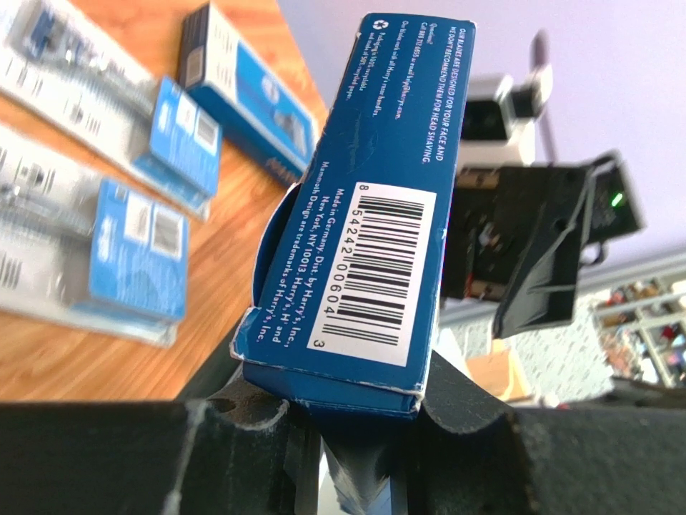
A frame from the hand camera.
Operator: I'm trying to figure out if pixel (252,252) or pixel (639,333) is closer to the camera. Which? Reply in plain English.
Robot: Pixel (252,252) is closer to the camera.
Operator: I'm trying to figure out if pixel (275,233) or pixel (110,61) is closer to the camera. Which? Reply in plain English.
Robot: Pixel (275,233) is closer to the camera.
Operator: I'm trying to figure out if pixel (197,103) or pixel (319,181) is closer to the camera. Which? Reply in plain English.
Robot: Pixel (319,181) is closer to the camera.
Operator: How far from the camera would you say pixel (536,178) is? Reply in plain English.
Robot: Its depth is about 30 cm.
